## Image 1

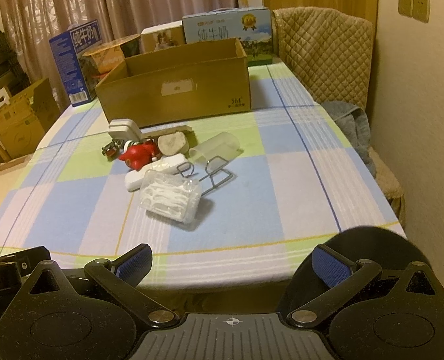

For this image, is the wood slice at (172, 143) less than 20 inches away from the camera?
yes

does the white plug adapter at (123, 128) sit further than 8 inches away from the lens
yes

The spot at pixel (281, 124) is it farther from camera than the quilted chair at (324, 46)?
no

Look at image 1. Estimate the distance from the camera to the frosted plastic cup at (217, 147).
~15.8 inches

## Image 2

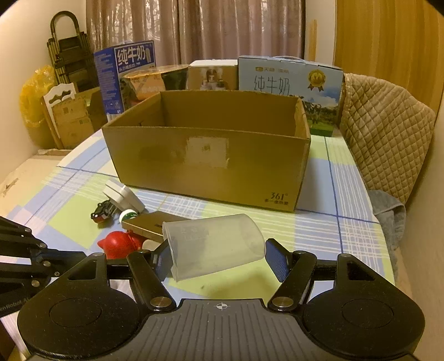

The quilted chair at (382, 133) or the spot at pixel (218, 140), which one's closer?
the spot at pixel (218, 140)

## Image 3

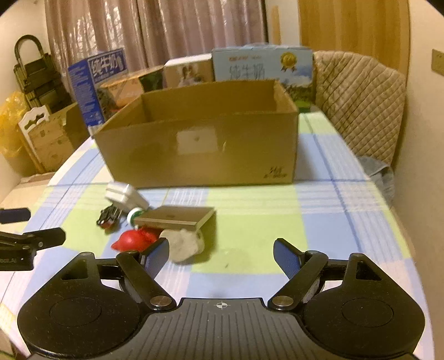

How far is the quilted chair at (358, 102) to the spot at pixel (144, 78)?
~27.3 inches

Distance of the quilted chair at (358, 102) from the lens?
~22.3 inches

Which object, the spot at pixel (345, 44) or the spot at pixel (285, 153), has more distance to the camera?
the spot at pixel (345, 44)

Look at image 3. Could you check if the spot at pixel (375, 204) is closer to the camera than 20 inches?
yes

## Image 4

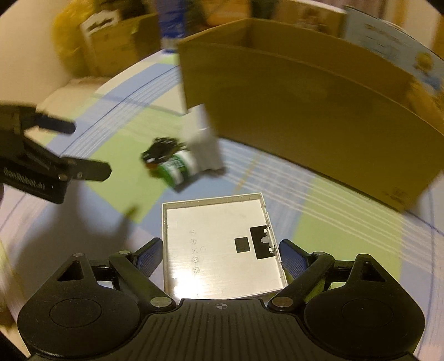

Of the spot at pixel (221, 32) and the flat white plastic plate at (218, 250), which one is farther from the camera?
the spot at pixel (221, 32)

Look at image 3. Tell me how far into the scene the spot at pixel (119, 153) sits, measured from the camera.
~12.7 inches

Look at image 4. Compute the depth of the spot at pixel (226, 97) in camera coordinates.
~8.6 inches

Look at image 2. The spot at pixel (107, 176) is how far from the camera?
~16.3 inches

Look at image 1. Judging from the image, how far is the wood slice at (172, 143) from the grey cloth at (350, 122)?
~28.6 inches

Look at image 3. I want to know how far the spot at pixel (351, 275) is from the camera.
~2.5 inches

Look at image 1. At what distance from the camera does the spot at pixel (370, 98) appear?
~37.1 inches

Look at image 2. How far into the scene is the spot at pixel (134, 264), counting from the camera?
~3.2 inches

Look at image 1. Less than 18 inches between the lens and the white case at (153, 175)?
yes

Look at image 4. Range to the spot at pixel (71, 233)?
~7.6 inches

